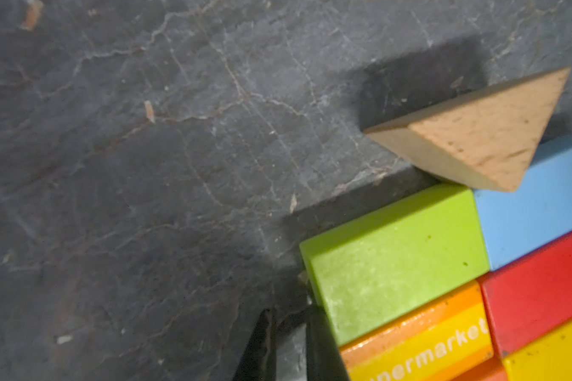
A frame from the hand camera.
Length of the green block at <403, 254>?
Roughly 61 mm.
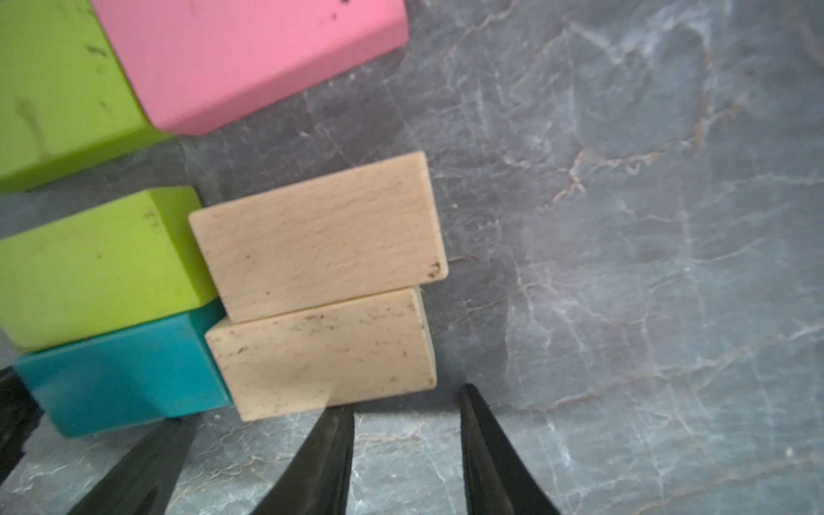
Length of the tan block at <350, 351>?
Roughly 61 mm.
